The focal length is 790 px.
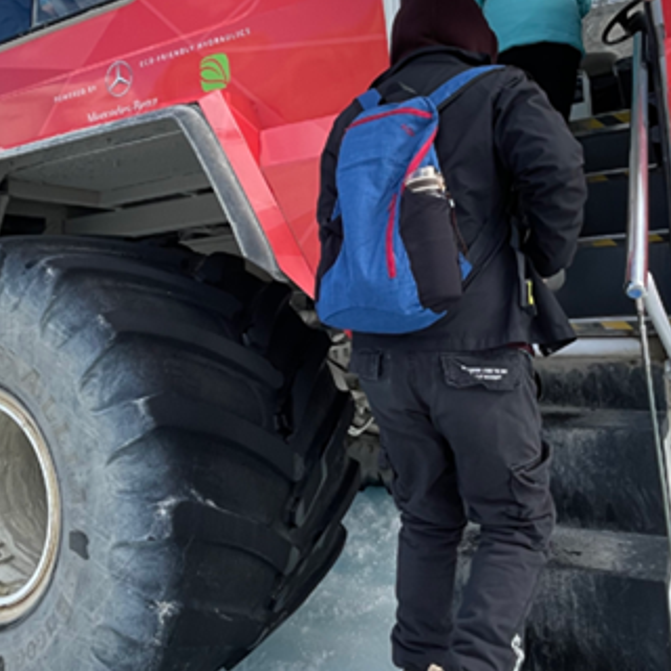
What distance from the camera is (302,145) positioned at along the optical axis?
1922mm

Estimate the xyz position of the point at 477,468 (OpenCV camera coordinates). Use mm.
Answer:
(265, 245, 1533)

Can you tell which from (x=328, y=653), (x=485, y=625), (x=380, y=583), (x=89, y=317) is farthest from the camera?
(x=380, y=583)

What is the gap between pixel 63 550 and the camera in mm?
1860

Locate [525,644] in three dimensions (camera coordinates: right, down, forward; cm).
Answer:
(41, 65, 179)

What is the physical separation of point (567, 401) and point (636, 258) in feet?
2.33

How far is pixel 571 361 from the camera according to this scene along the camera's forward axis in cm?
209

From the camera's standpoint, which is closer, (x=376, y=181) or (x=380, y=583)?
(x=376, y=181)

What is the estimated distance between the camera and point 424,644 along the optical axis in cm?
164

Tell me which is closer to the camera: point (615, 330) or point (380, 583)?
point (615, 330)

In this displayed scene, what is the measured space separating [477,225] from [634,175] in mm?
427

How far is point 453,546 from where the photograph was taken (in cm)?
170

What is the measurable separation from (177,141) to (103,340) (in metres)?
0.76

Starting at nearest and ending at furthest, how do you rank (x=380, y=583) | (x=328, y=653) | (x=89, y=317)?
(x=89, y=317) < (x=328, y=653) < (x=380, y=583)

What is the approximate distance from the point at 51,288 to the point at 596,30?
201 inches

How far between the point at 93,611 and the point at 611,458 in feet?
3.96

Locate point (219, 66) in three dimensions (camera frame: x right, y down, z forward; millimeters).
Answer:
(-313, -725, 2063)

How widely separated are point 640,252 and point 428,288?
0.44 m

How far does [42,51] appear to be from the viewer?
2.44 meters

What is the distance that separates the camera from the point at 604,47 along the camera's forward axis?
2418mm

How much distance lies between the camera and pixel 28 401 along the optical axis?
6.36ft

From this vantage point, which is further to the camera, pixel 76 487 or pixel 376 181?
pixel 76 487

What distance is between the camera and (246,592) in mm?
1894
